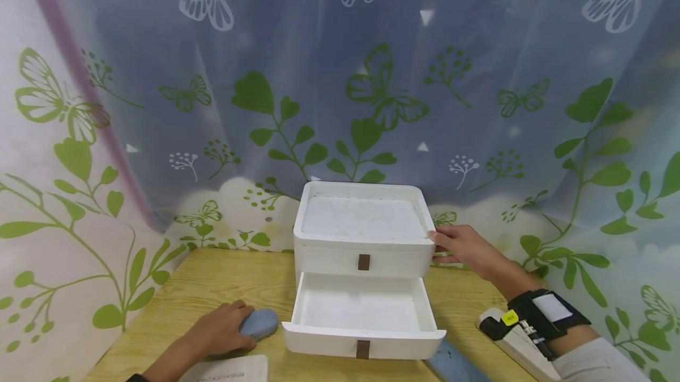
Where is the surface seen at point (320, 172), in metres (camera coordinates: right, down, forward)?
(-0.047, -0.048, 0.625)

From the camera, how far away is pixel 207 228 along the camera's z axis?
2.462ft

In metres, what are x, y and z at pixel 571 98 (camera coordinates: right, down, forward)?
(0.396, -0.177, 0.460)

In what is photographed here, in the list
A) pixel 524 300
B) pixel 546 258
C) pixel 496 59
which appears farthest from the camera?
pixel 546 258

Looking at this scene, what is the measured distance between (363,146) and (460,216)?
302 millimetres

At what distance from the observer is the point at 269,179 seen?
2.030 ft

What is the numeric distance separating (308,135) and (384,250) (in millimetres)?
296

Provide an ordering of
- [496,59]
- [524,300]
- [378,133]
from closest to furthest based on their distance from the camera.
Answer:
[524,300] < [496,59] < [378,133]

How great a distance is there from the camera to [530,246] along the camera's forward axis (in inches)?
27.17

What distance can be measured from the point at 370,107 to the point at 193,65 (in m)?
0.320

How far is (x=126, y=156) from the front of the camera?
1.799 feet

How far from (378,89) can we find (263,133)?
9.62 inches

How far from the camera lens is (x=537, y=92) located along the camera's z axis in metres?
0.463

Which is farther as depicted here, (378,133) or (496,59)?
(378,133)

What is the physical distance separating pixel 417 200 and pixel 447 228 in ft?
0.404

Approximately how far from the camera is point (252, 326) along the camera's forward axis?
21.13 inches

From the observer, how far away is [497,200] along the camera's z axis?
60.4cm

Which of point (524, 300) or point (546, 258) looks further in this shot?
point (546, 258)

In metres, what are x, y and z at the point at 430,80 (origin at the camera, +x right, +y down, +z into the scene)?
(0.160, -0.218, 0.478)

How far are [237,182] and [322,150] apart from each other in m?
0.225

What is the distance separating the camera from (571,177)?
555 mm

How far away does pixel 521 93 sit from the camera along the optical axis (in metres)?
0.464

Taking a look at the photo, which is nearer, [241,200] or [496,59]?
[496,59]
